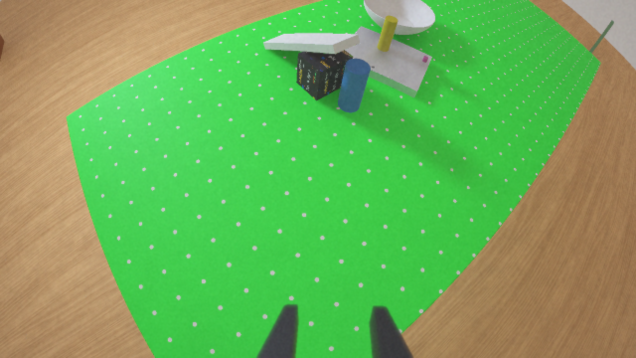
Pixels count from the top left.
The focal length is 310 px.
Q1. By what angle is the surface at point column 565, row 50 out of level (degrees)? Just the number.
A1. 0

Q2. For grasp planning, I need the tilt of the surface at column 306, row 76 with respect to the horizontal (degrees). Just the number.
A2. 90

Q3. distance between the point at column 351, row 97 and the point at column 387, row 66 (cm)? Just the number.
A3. 12.9

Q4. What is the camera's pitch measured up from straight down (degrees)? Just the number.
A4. 29

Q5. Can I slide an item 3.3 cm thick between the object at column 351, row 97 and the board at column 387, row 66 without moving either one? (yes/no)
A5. yes

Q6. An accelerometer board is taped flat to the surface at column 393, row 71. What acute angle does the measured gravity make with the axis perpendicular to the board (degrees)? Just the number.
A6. 0

